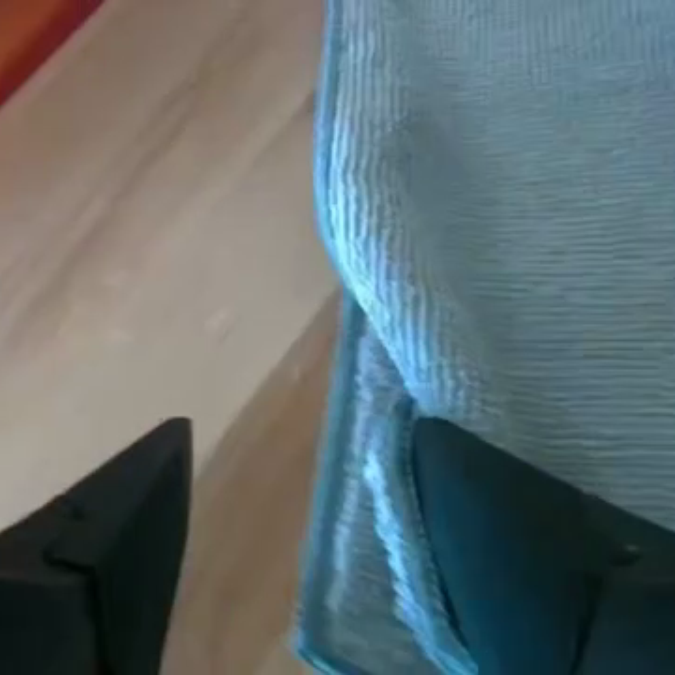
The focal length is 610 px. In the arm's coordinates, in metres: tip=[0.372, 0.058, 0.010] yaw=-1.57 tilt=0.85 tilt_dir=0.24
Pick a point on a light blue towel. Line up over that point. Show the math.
Light blue towel: pixel (584, 152)
Going straight down, the gripper lands at: (328, 471)
Error right in the picture ~ 0.062 m
Error up in the picture ~ 0.068 m
Picture right, in the arm's axes = (cos(yaw), sin(yaw)) = (cos(-1.57), sin(-1.57)) = (0.001, -1.000)
Picture up, in the arm's axes = (-sin(yaw), cos(yaw)) = (1.000, 0.001)
Move = error right * picture right + error up * picture up = 0.062 * (0.001, -1.000) + 0.068 * (1.000, 0.001) = (0.068, -0.062) m
New position = tip + move = (0.372, 0.058) + (0.068, -0.062) = (0.440, -0.004) m
Length of the move = sqrt(0.068**2 + (-0.062)**2) = 0.092 m
Lined up already (within 0.02 m)? 0.092 >= 0.02, so no
